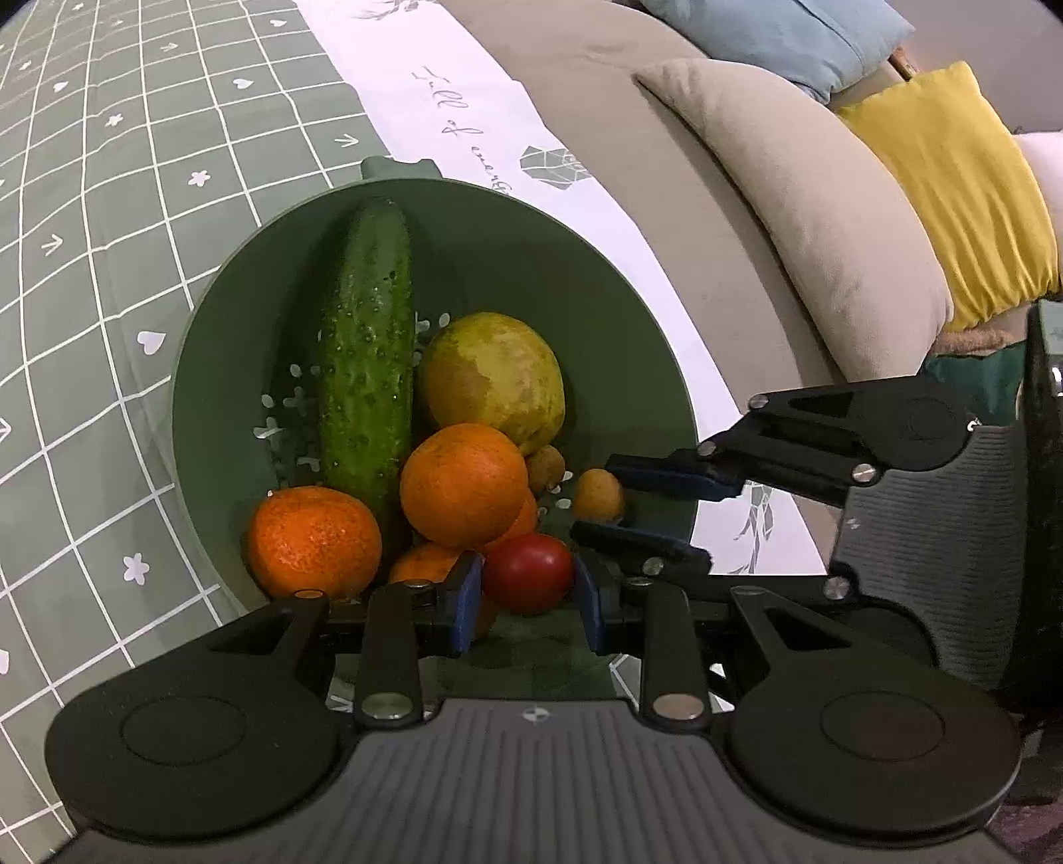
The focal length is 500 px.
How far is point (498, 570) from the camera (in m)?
0.143
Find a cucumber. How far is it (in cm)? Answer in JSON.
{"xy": [369, 359], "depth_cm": 16.5}
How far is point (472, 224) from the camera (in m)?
0.197
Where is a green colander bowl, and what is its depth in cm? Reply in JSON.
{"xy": [279, 280], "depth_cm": 16.2}
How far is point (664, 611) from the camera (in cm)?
9.0
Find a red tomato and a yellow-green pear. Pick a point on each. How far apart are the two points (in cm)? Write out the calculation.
Red tomato: at (527, 571), depth ~ 14.1 cm
Yellow-green pear: at (495, 379), depth ~ 19.1 cm
Offset in the image plane ~ 6.3 cm
Depth offset = 19.1 - 14.1 = 5.0 cm
Distance = sqrt(offset in the image plane**2 + depth offset**2) = sqrt(6.3**2 + 5.0**2) = 8.0 cm
